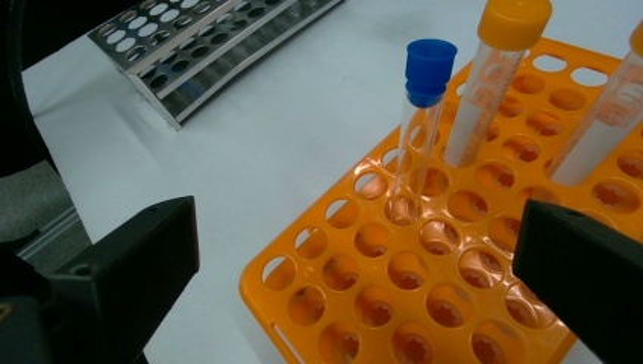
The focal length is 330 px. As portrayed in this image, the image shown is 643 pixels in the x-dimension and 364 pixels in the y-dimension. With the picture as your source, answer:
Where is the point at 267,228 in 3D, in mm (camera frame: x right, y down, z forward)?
(-38, 33, 239)

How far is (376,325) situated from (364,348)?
0.038 ft

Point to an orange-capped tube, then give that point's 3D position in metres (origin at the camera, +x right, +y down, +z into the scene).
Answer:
(492, 78), at (0.066, -0.041, 0.127)

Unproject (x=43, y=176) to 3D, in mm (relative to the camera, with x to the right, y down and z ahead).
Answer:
(-1239, -29, 1459)

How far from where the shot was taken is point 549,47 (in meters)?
0.205

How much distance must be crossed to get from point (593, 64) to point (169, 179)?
31.5cm

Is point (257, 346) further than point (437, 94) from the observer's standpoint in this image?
Yes

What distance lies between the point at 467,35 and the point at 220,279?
0.296 metres

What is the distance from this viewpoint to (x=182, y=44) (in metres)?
0.319

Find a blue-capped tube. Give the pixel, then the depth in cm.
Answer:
(425, 114), 12.3 cm

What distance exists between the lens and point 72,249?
1186 millimetres

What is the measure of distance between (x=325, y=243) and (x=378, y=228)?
2.8 cm

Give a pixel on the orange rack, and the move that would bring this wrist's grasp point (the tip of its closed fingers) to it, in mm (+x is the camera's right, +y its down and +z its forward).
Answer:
(364, 304), offset (11, 48, 39)

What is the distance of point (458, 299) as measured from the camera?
0.143 meters

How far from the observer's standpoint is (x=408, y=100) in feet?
0.401

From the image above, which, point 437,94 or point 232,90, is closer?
point 437,94

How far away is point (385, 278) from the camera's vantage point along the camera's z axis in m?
0.152

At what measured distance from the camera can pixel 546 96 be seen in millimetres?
185

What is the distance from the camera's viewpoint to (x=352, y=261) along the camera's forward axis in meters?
0.162

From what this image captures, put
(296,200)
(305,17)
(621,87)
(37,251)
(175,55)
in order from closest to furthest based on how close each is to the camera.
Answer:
(621,87) → (296,200) → (175,55) → (305,17) → (37,251)
